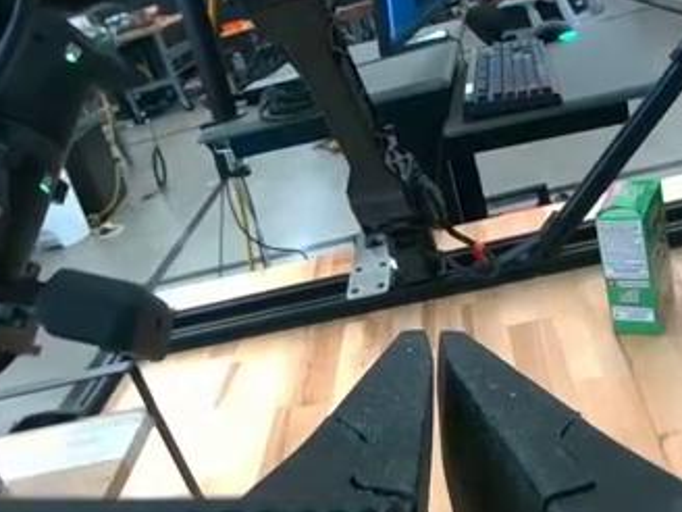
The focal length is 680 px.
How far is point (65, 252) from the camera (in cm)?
406.9
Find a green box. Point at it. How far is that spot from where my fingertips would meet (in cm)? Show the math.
Where the fingertips would meet: at (434, 359), depth ≈ 11.0 cm
Green box: at (631, 217), depth ≈ 55.5 cm
Forward = object depth - fingertip depth = 55.5 - 11.0 = 44.5 cm
Right of the fingertips ≈ 20.4 cm
Down from the fingertips ≈ -3.9 cm
Total distance = √(forward² + right² + down²) = √(44.5² + 20.4² + (-3.9)²) = 49.1 cm
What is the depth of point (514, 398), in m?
0.080
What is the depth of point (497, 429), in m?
0.072
